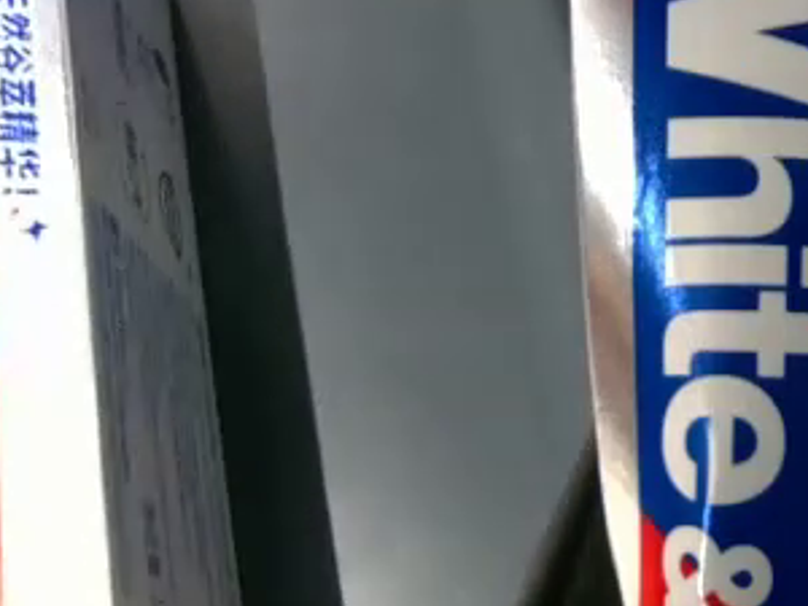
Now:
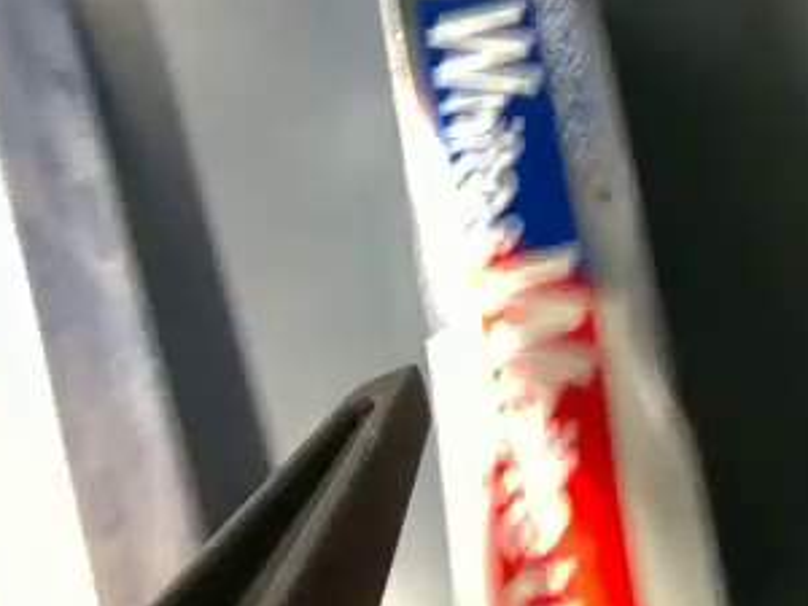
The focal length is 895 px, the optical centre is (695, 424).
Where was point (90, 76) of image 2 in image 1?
[177, 65]
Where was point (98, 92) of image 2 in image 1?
[181, 85]
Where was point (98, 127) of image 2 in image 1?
[180, 123]
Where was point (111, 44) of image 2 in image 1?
[204, 31]
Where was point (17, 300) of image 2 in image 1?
[74, 315]
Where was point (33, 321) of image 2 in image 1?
[89, 341]
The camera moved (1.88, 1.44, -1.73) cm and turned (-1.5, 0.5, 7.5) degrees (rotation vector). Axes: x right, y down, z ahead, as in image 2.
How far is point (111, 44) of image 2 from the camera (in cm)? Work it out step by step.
Same point in image 1: (204, 31)
Lens distortion: small
Corrected for the turn = (204, 31) rotated by (1.5, -0.5, -7.5) degrees = (139, 70)
Disparity in x = 139 − 111 = 28 px
Pixels from centre = 139 − 695 = -556 px
Depth = (focal length × move right − pixels from centre × move ahead) / disparity = (895 × 1.88 − (-556) × (-1.73)) / 28 = (1682.6 − 961.88) / 28 = 720.72 / 28 = 25.7 cm
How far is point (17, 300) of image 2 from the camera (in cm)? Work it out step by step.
Same point in image 1: (74, 315)
Lens distortion: small
Corrected for the turn = (74, 315) rotated by (1.5, -0.5, -7.5) degrees = (50, 374)
Disparity in y = 374 − 300 = 74 px
Pixels from centre = 374 − 424 = -50 px
Depth = (focal length × move down − pixels from centre × move ahead) / disparity = (895 × 1.44 − (-50) × (-1.73)) / 74 = (1288.8 − 86.5) / 74 = 1202.3 / 74 = 16.2 cm
